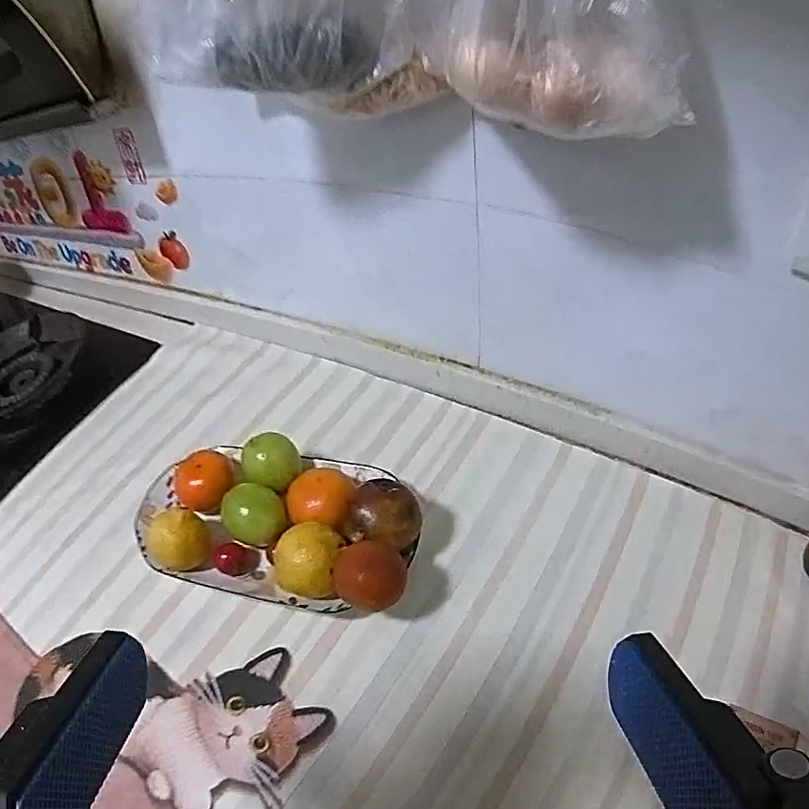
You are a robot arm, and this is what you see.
### Jaw opening for the round fruit at (371, 571)?
Options: 8.6 centimetres | 3.3 centimetres | 5.3 centimetres
5.3 centimetres

### Between the round fruit at (371, 571) and the plate at (255, 584), how far is it?
Options: 5.9 centimetres | 4.0 centimetres | 13.1 centimetres | 8.8 centimetres
13.1 centimetres

### Let me know the depth of the plate.
Options: 26.5 centimetres | 50.1 centimetres
50.1 centimetres

